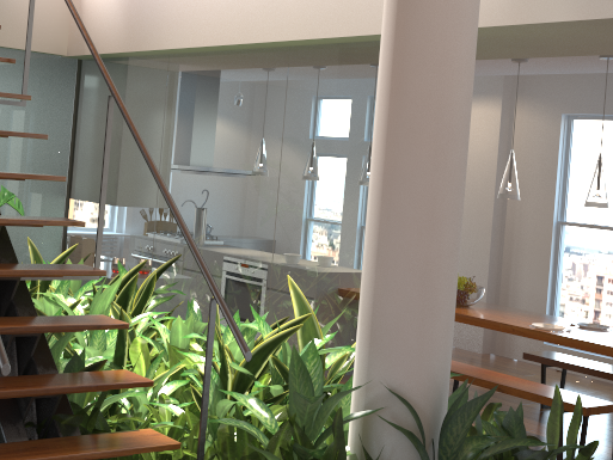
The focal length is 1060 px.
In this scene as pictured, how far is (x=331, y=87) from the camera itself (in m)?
5.26

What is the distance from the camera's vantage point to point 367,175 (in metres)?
5.04

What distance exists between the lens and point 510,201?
10240mm

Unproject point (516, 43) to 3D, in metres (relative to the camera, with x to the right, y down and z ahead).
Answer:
(0.94, -0.84, 4.73)

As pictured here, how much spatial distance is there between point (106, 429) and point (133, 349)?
1.13 metres

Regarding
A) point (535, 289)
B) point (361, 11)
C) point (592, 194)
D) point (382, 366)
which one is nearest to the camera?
point (382, 366)

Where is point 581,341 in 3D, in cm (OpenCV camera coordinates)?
(172, 69, 674)

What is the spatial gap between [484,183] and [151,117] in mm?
4624

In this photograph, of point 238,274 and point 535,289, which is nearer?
point 238,274

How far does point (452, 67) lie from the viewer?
3.48m

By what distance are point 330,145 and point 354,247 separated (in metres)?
0.54

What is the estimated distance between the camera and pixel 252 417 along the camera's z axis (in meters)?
4.19

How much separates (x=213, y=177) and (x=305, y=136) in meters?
0.84

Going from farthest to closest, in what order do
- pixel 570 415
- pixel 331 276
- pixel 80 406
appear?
pixel 570 415 > pixel 331 276 > pixel 80 406

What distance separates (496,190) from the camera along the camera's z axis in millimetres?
10245

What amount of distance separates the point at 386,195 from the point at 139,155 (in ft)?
11.3

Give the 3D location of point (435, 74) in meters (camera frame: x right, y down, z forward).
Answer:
(0.42, -0.51, 3.47)

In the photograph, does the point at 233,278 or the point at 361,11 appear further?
the point at 233,278

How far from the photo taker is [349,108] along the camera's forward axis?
5149 millimetres

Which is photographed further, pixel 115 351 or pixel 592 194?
pixel 592 194

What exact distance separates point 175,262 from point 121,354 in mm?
2012

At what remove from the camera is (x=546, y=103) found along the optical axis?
9.93 metres

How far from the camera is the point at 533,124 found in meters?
10.0
